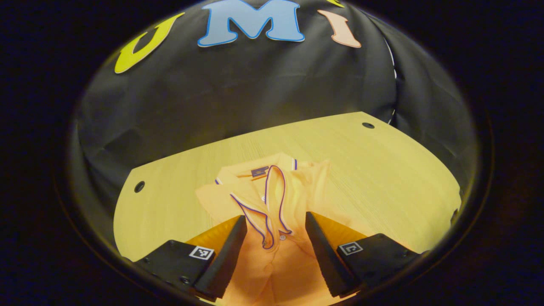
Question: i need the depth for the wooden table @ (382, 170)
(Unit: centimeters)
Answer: Relative to the camera, the wooden table @ (382, 170) sits at a depth of 24.0 centimeters.

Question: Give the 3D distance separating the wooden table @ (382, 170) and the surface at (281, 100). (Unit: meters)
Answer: distance from the wooden table @ (382, 170) to the surface at (281, 100) is roughly 0.408 meters

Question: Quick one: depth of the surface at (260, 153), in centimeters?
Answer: Measured from the camera, the surface at (260, 153) is 38.5 centimeters away.

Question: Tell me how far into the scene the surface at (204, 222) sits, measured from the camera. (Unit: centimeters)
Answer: The distance from the camera to the surface at (204, 222) is 21.4 centimeters.

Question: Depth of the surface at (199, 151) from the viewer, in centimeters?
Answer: Measured from the camera, the surface at (199, 151) is 43.5 centimeters away.

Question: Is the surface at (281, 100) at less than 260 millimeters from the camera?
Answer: no

